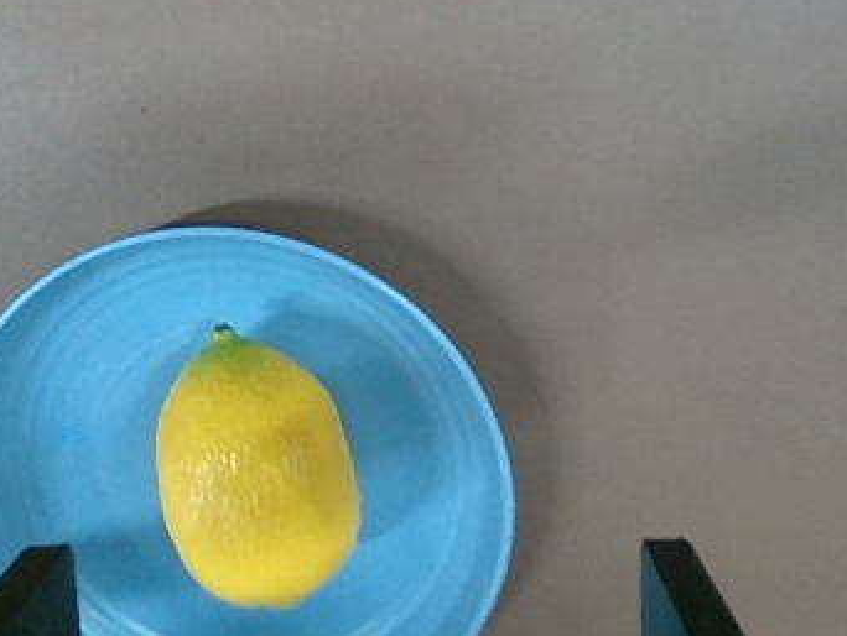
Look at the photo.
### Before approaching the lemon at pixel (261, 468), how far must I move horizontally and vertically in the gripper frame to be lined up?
Left 3.6cm; down 3.0cm

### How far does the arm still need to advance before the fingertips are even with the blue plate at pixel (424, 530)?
16.7cm

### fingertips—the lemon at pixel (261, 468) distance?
12.4cm

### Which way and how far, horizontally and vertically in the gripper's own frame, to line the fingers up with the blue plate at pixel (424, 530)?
Right 1.2cm; down 7.5cm

